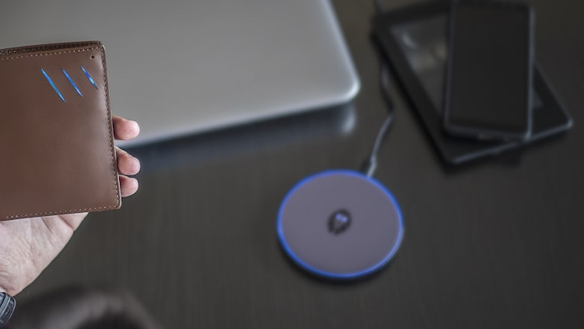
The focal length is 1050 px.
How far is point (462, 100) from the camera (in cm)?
81.4
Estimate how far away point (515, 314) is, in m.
0.754
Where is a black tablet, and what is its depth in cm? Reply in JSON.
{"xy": [428, 77], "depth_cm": 84.7}
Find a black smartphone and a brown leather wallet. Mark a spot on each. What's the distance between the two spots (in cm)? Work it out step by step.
Black smartphone: at (490, 69), depth ≈ 82.6 cm
Brown leather wallet: at (49, 129), depth ≈ 71.4 cm
Difference in the image plane ≈ 33.5 cm
Depth difference = 82.6 - 71.4 = 11.2 cm
Distance = √(difference in the image plane² + depth difference²) = √(33.5² + 11.2²) = 35.3 cm
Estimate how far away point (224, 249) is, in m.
0.793
